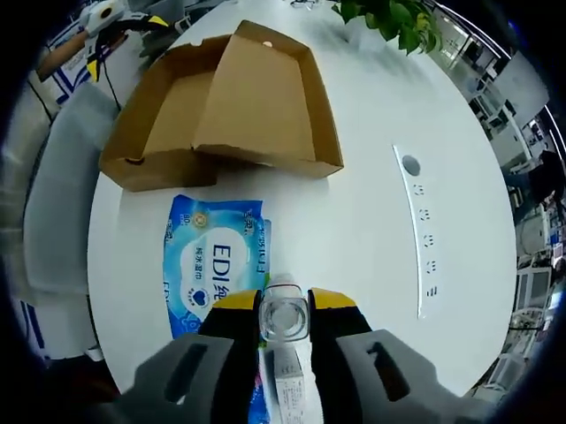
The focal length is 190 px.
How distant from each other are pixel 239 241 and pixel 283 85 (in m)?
0.245

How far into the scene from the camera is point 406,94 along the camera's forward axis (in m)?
0.324

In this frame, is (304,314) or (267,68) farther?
(267,68)

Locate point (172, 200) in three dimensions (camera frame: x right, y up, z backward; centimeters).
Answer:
(-15.6, 1.2, -22.7)

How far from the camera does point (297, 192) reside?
0.237 m

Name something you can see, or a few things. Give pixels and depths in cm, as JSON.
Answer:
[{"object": "pack", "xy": [212, 265], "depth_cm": 17.1}, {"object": "box", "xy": [172, 115], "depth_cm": 26.8}, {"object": "bottle", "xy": [284, 320], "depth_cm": 8.7}]

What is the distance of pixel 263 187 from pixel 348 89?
0.901 feet

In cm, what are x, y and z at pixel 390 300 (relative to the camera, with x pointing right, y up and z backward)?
(14.5, -12.5, -20.0)

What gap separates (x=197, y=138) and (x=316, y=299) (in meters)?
0.165

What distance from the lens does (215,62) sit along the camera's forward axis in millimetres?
284

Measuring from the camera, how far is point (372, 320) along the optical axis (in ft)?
0.633

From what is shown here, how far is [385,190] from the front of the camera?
24.4 centimetres

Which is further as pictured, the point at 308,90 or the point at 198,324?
the point at 308,90

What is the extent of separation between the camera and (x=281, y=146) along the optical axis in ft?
0.701

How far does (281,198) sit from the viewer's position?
23.4 cm

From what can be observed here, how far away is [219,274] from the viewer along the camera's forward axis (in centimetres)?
16.9

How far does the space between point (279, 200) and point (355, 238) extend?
0.109m

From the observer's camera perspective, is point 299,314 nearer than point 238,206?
Yes
